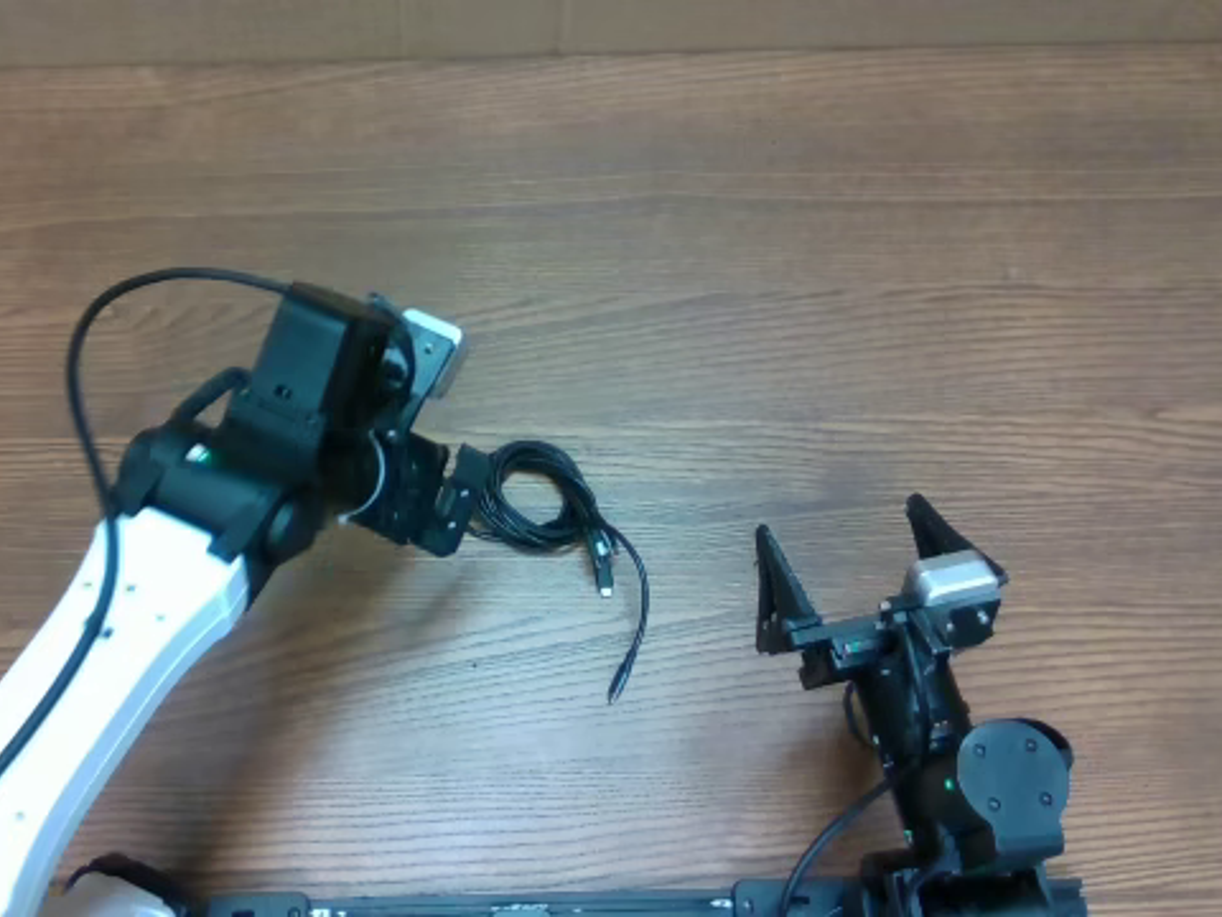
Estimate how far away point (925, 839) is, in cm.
65.6
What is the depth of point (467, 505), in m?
0.68
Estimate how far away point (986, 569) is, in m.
0.70
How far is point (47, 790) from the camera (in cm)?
43.0
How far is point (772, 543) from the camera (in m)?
0.73
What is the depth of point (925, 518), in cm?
73.3
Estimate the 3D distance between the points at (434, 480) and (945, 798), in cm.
32.2
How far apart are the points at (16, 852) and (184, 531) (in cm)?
14.2
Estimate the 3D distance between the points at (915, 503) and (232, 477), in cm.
45.4
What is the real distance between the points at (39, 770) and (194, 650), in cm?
9.0
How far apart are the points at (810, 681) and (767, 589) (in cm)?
6.3
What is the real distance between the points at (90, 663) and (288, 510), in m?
0.11
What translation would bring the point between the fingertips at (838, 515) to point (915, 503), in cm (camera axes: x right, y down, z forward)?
4.7, -0.8, -0.5
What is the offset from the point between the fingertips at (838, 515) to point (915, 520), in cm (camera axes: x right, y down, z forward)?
5.0, 0.3, 0.1
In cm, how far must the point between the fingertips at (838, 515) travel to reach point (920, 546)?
5.7
